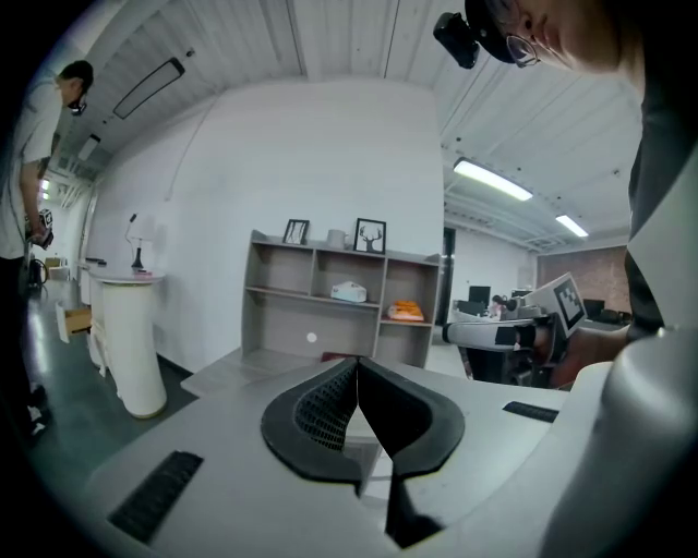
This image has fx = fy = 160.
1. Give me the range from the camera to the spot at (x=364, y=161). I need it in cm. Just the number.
83.4
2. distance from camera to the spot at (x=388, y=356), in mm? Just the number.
812
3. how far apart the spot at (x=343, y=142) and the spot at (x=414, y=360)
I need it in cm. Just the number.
131.9
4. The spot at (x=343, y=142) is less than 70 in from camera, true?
yes
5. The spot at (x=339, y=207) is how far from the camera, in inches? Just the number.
32.3
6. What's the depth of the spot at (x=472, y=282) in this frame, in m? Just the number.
3.382
